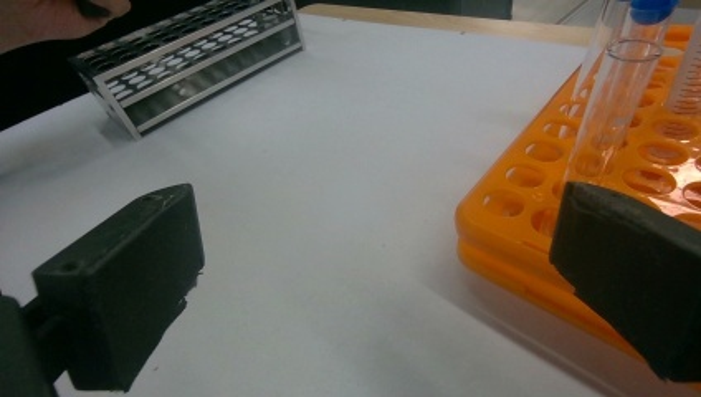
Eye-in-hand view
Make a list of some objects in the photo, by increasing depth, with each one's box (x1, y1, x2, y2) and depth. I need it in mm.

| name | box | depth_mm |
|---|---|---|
| clear test tube | [565, 0, 676, 185] | 112 |
| orange test tube rack | [455, 25, 701, 357] | 157 |
| metal test tube rack | [69, 0, 304, 139] | 370 |

